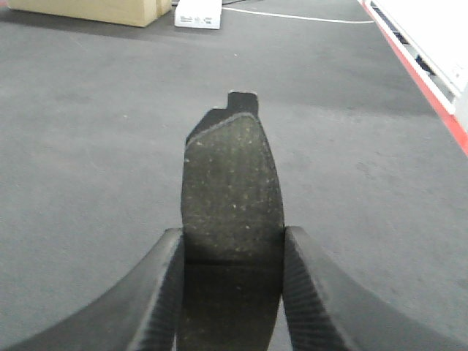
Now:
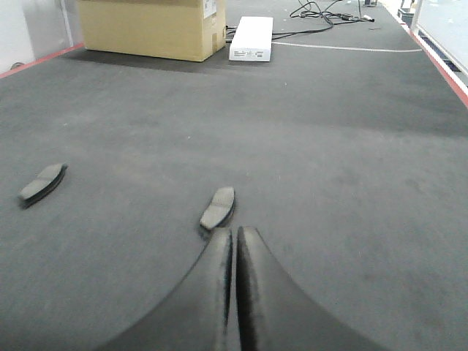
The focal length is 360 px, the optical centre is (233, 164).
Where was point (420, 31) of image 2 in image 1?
[372, 1]
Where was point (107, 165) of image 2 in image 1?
[24, 151]
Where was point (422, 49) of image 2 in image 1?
[373, 21]
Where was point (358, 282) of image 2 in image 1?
hidden
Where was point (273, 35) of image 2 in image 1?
[224, 0]
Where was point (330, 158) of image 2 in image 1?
[280, 140]
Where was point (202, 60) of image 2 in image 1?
[144, 25]
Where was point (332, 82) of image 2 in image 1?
[284, 55]
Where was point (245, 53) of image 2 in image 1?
[192, 18]
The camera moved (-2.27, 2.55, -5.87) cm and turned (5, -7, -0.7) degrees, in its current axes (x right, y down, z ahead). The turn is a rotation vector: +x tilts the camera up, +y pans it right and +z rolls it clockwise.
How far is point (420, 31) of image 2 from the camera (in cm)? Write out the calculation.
Same point in image 1: (372, 1)
Lens distortion: small
Without the rotation = (372, 1) rotated by (-5, 7, 0.7) degrees = (421, 32)
Disparity in x = 421 − 420 = 1 px, too small to triangulate
Depth by eye ≈ 167.0 cm
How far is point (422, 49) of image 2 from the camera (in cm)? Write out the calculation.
Same point in image 1: (373, 21)
Lens distortion: small
Without the rotation = (373, 21) rotated by (-5, 7, 0.7) degrees = (423, 51)
Disparity in y = 51 − 49 = 2 px, too small to triangulate
Depth by eye ≈ 136.4 cm
